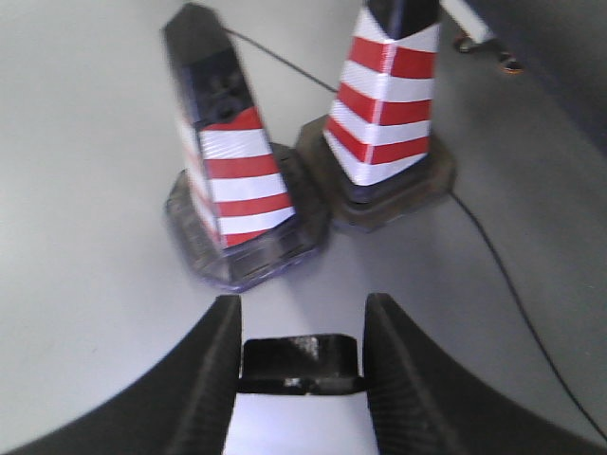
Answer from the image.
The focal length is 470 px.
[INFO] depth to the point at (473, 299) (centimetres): 110
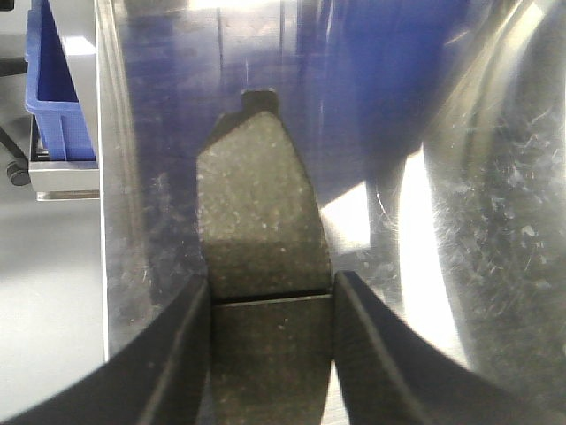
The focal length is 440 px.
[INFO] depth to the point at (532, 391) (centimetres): 29
